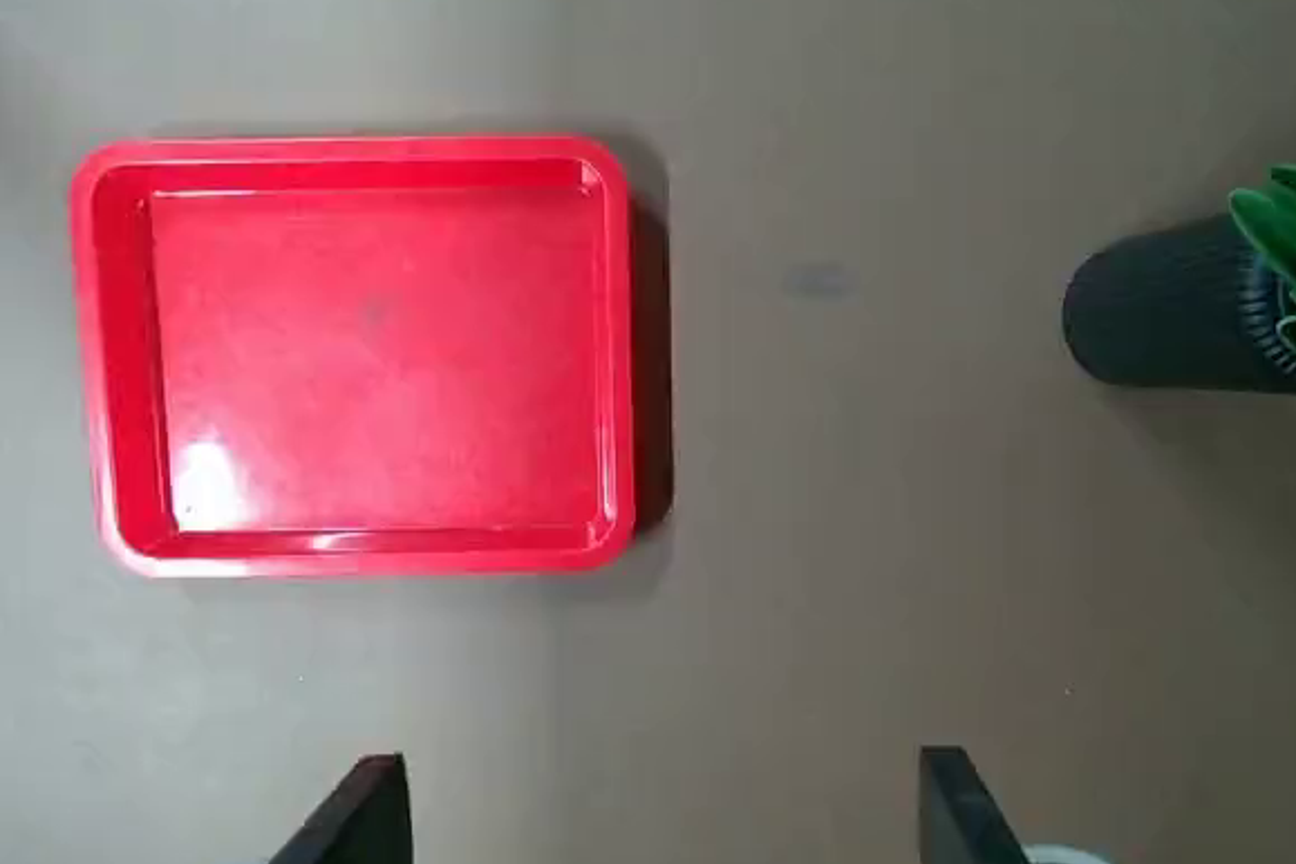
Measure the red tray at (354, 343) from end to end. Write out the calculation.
True span ≈ 33.3 cm
Endpoints: (84, 361), (630, 350)
Apparent span = √((630 - 84)² + (361 - 350)²) = 546 px
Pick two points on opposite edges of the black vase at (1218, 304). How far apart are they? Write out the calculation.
True span ≈ 8.5 cm
Endpoints: (1214, 388), (1223, 216)
Apparent span = √((1223 - 1214)² + (388 - 216)²) = 172 px
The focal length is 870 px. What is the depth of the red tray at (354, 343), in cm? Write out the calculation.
Depth = focal length · true span / apparent span = 870 · 33.3 / 546 = 53.1 cm
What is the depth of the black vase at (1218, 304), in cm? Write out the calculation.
Depth = focal length · true span / apparent span = 870 · 8.5 / 172 = 43.0 cm
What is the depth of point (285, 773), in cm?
58.0
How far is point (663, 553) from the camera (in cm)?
57.2
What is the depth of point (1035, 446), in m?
0.571
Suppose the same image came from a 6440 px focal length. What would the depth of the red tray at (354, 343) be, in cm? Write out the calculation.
Depth = focal length · true span / apparent span = 6440 · 33.3 / 546 = 392.8 cm
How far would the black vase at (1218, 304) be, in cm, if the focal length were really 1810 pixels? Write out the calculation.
Depth = focal length · true span / apparent span = 1810 · 8.5 / 172 = 89.4 cm
